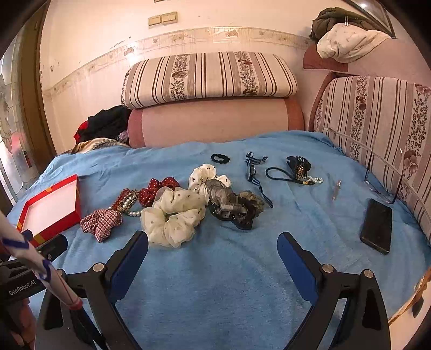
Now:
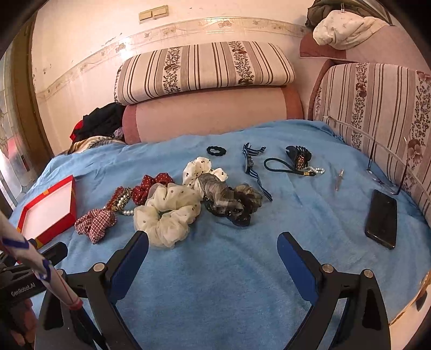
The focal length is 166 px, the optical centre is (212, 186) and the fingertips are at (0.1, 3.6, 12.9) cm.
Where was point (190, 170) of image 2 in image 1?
[196, 176]
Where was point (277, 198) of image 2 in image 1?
[278, 205]
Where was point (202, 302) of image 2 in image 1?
[205, 301]
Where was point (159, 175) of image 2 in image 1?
[165, 179]
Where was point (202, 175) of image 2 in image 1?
[208, 181]
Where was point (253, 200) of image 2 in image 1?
[255, 206]
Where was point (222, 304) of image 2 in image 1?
[224, 303]
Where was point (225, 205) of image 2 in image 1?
[230, 209]
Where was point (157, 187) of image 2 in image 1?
[165, 190]
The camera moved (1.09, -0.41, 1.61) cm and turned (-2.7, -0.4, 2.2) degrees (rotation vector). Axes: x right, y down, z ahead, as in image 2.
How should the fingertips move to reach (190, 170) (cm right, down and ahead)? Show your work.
Same point in image 1: (196, 176)
Lens distortion: small
Without the rotation = (196, 176) rotated by (2.7, 0.4, -2.2) degrees = (197, 169)
Parallax in x = 197 - 190 = 7 px, too small to triangulate
Depth ≈ 30.6 cm
Right of the camera ≈ -4.2 cm
Down from the camera ≈ -2.8 cm
From the fingertips = (right, down, depth) - fingertips = (-4.2, -2.8, 30.6) - (0.1, 3.6, 12.9) = (-4.3, -6.4, 17.7) cm
Between the fingers? no
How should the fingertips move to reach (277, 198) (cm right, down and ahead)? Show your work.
Same point in image 1: (278, 205)
Lens distortion: small
Without the rotation = (278, 205) rotated by (2.7, 0.4, -2.2) degrees = (280, 195)
Parallax in x = 280 - 277 = 3 px, too small to triangulate
Depth ≈ 28.5 cm
Right of the camera ≈ 11.9 cm
Down from the camera ≈ 2.2 cm
From the fingertips = (right, down, depth) - fingertips = (11.9, 2.2, 28.5) - (0.1, 3.6, 12.9) = (11.8, -1.4, 15.6) cm
Between the fingers? no
